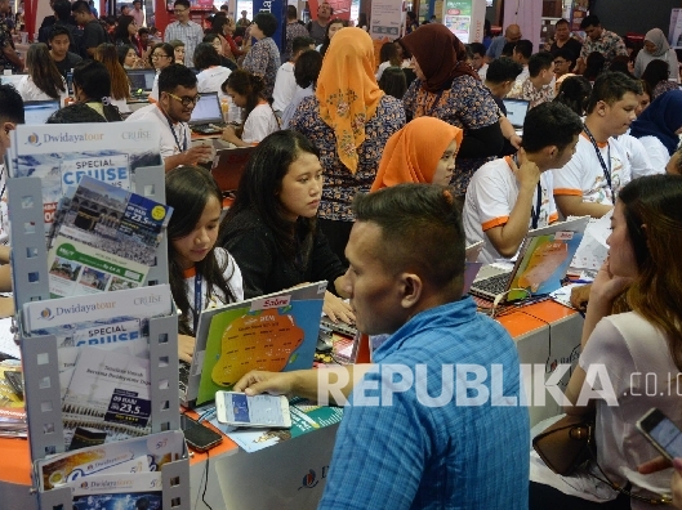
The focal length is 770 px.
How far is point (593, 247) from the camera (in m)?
3.65
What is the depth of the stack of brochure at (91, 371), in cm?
146.5
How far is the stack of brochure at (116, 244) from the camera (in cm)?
147.5
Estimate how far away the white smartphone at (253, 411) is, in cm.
212.1
